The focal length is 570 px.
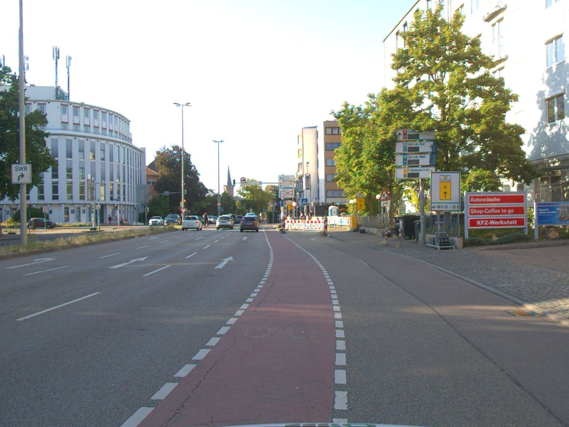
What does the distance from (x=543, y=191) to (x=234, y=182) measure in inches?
1782

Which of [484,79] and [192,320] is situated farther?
[484,79]

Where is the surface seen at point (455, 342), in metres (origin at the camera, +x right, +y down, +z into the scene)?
(2.08, 1.50, 6.94)

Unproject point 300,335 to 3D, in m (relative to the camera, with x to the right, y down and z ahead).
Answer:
(0.21, 1.50, 7.41)

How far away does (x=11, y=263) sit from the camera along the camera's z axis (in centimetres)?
1891

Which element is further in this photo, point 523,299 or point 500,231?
point 500,231

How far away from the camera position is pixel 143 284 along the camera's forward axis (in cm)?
1287

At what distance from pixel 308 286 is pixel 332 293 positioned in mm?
1125

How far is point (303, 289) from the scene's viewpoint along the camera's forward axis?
11881 millimetres

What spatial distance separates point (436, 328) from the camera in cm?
795

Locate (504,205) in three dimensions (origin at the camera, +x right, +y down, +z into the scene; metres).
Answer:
(9.09, -0.33, 23.50)

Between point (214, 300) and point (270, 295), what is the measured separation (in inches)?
43.7

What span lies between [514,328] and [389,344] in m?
2.19

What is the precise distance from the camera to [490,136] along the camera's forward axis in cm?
2510

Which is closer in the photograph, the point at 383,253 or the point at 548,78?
the point at 383,253

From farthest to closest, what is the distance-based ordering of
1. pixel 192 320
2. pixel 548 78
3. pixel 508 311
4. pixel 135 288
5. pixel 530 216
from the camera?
1. pixel 548 78
2. pixel 530 216
3. pixel 135 288
4. pixel 508 311
5. pixel 192 320

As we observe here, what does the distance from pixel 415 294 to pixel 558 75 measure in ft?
70.4

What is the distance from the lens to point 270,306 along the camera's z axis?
9654 mm

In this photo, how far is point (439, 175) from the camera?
79.5 feet

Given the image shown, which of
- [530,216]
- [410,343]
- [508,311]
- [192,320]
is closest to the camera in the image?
[410,343]

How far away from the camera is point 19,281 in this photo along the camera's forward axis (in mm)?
13628

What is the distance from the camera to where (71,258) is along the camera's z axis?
2104 centimetres

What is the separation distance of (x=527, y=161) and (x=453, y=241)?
5262mm
